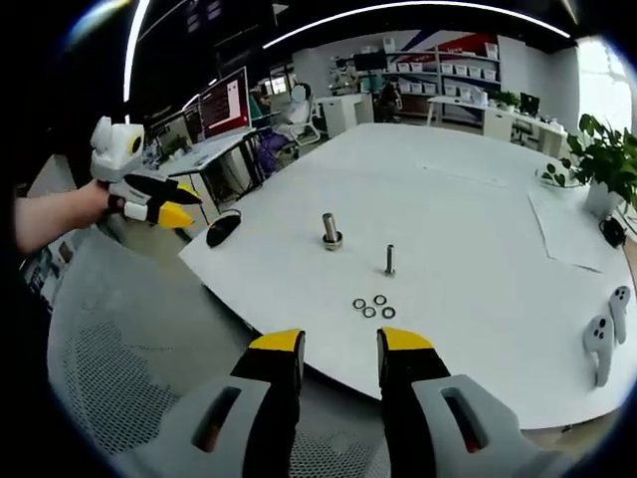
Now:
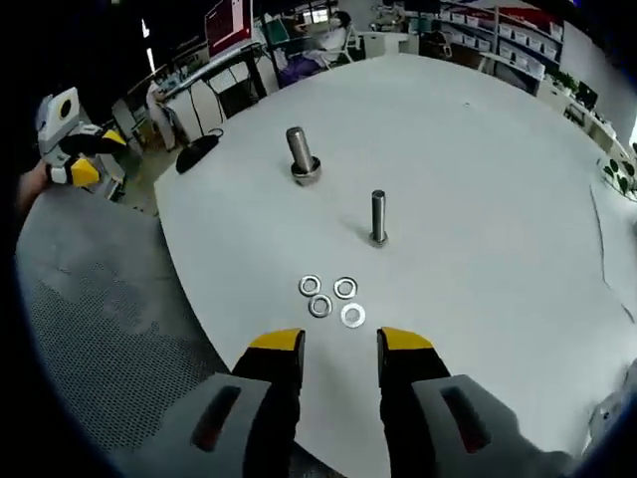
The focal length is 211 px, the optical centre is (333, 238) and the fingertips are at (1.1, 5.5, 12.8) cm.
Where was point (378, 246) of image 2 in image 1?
[391, 276]
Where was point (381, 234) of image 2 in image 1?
[392, 269]
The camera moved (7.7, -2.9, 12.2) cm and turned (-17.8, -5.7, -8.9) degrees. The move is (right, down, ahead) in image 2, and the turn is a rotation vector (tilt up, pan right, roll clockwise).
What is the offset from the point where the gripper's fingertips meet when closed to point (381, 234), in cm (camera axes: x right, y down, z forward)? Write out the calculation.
In image 1: (392, 269)
Lens distortion: small
Without the rotation = (392, 269) rotated by (17.8, 5.7, 8.9) degrees = (415, 214)
Disparity in x = 415 − 381 = 34 px
Pixels from centre = 415 − 333 = 82 px
Depth = (focal length × move right − pixels from centre × move ahead) ÷ disparity = (211 × 7.7 − 82 × 12.2) ÷ 34 = (1624.7 − 1000.4) ÷ 34 = 624.3 ÷ 34 = 18.4 cm
Right of the camera ≈ 4.3 cm
Down from the camera ≈ -0.4 cm
Offset = (right, down, depth) − fingertips = (4.3, -0.4, 18.4) − (1.1, 5.5, 12.8) = (3.2, -5.9, 5.6) cm
Between the fingers? no
